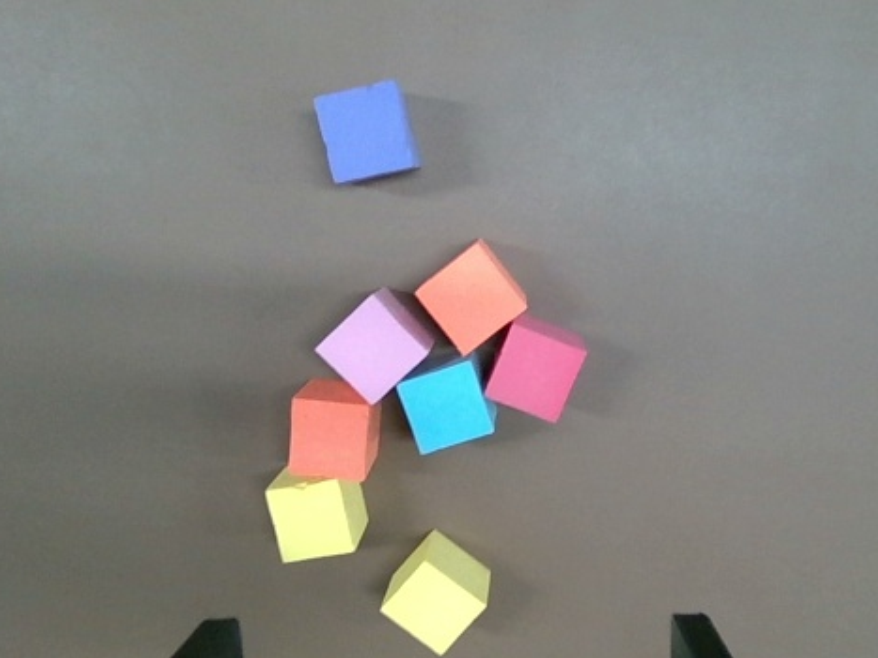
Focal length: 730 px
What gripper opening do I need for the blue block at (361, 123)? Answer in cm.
6.0
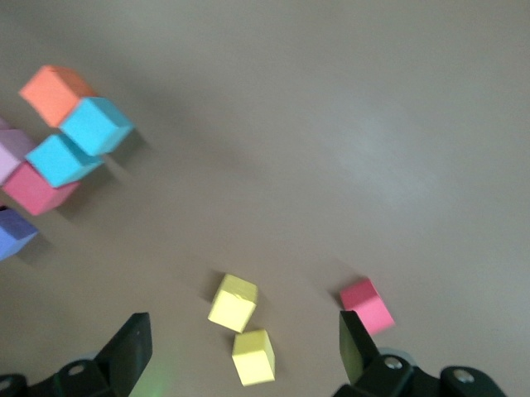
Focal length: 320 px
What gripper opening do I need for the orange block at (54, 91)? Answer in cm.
8.1
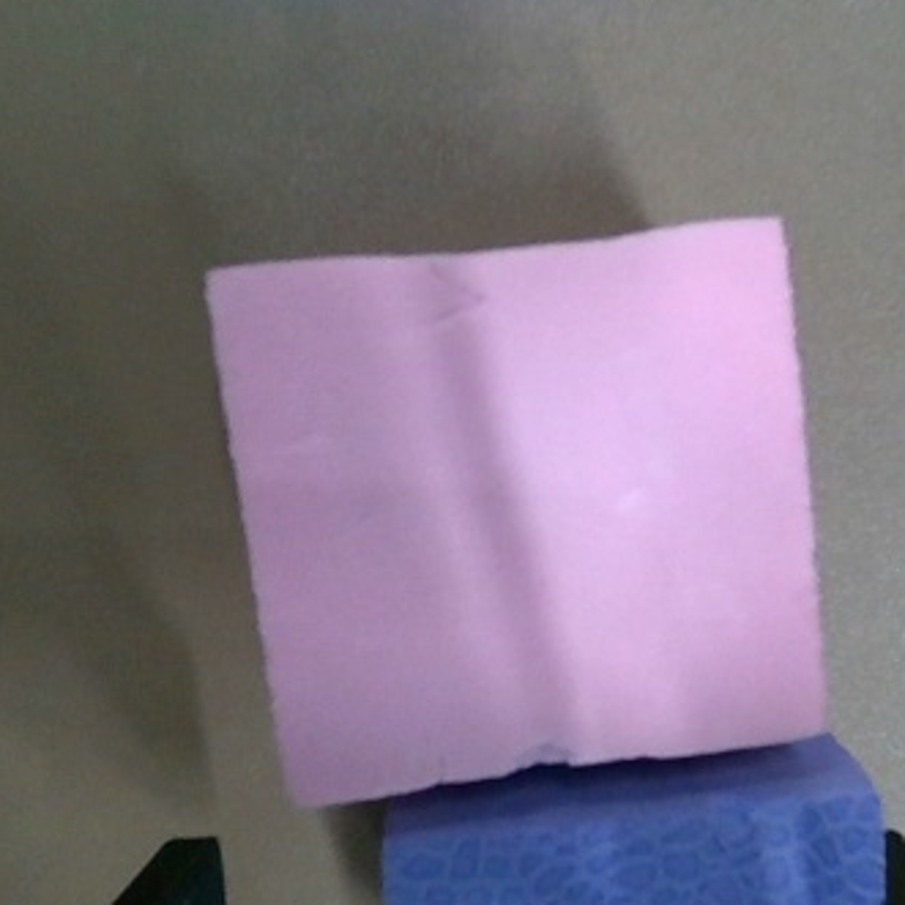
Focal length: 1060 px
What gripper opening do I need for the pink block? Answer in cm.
6.1
